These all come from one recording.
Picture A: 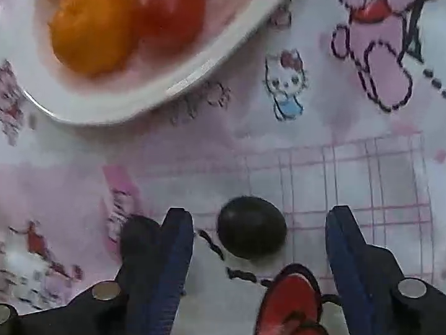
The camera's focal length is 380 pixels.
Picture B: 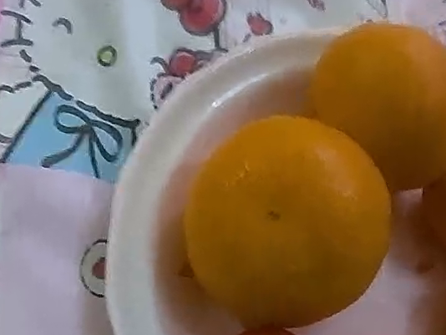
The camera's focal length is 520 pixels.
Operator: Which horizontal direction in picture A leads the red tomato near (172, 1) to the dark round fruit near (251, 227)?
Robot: right
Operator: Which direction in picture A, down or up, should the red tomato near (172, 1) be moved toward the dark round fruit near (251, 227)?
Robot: down
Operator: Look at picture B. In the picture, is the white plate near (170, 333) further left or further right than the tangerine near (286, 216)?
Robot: left
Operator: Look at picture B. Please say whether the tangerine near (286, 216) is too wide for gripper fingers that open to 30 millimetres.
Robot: Yep
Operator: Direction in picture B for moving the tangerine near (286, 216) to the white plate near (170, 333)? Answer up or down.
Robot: down
